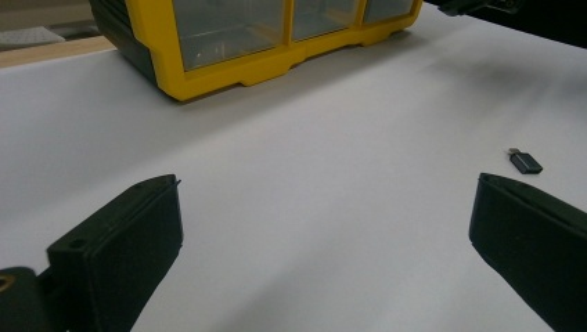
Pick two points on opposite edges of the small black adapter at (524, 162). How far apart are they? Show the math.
Real size ≈ 2.7 cm
Opposite edges: (510, 148), (535, 174)
Size in the image = √((535 - 510)² + (174 - 148)²) = 36 px
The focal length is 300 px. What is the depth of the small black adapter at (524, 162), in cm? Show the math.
Depth = focal length · real size / size in the image = 300 · 2.7 / 36 = 22.5 cm
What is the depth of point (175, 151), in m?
0.215
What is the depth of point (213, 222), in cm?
17.3
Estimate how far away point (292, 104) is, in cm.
27.5
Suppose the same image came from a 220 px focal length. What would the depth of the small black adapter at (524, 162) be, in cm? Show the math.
Depth = focal length · real size / size in the image = 220 · 2.7 / 36 = 16.5 cm
